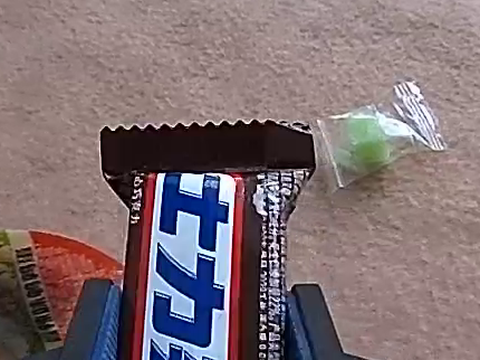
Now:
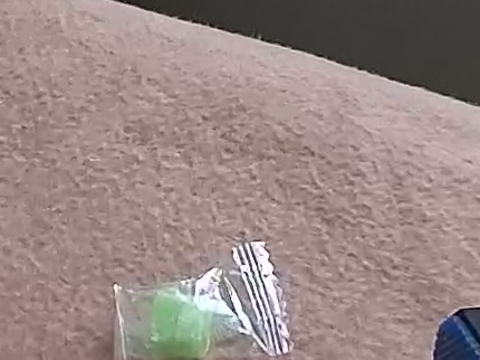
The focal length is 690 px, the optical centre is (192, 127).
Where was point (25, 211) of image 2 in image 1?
[238, 94]
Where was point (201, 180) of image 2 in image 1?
[362, 54]
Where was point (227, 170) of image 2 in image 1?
[379, 46]
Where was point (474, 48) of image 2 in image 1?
out of view
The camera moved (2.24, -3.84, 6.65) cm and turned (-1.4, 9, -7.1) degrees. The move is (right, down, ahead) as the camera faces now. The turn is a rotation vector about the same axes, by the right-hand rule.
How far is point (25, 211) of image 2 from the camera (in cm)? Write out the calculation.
Same point in image 1: (238, 94)
Lens distortion: too large to triangulate
Depth ≈ 16.8 cm
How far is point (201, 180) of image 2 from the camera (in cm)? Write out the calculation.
Same point in image 1: (362, 54)
Lens distortion: small
With the camera's turn undone = (362, 54) rotated by (1.4, -9, 7.1) degrees = (259, 54)
Shift in y = 54 - 180 = -126 px
Pixels from centre = 54 - 127 = -73 px
Depth = (focal length · move down - pixels from centre · move ahead) / shift = (690 · (-3.84) - (-73) · 6.65) / (-126) = (-2649.6 - (-485.45)) / (-126) = -2164.15 / (-126) = 17.2 cm
